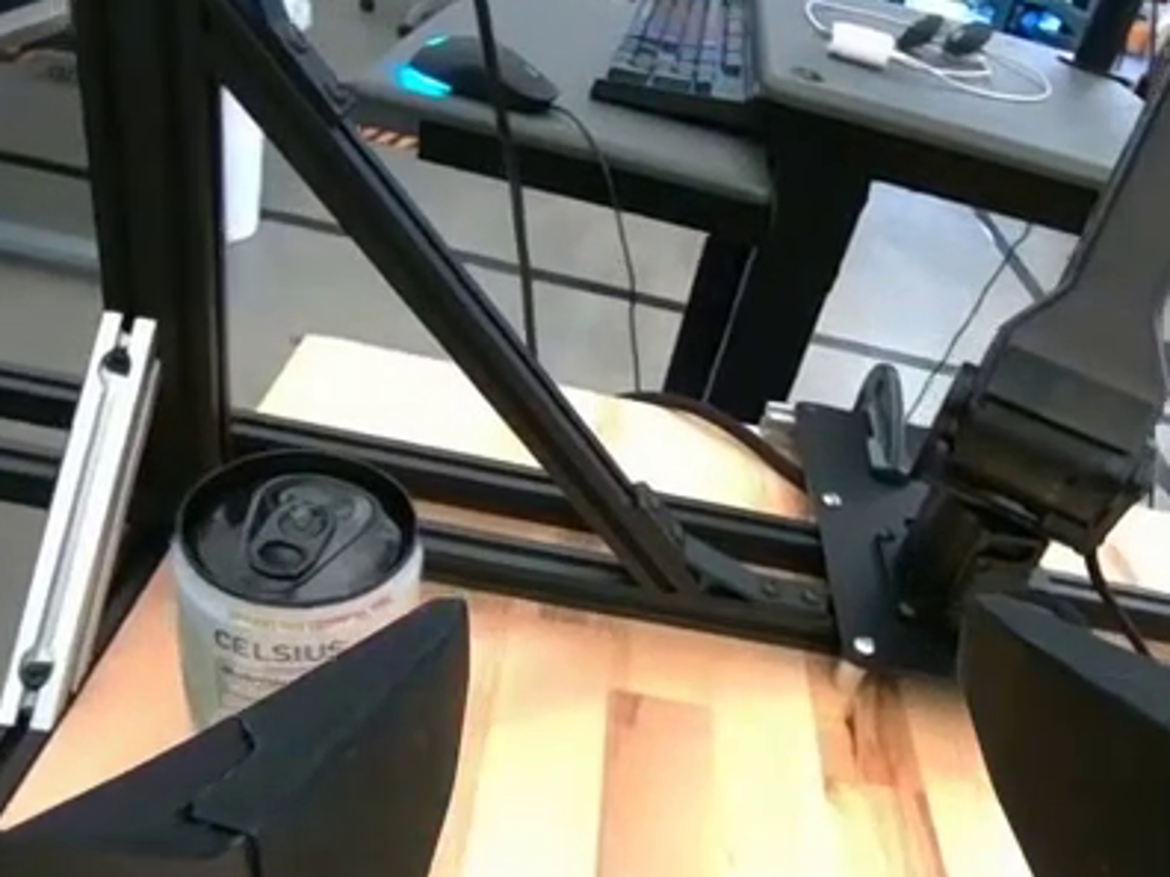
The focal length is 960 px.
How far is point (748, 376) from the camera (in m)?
0.899
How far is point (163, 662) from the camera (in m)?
0.369
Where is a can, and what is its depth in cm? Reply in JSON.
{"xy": [299, 538], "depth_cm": 22.3}
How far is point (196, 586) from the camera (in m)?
0.210
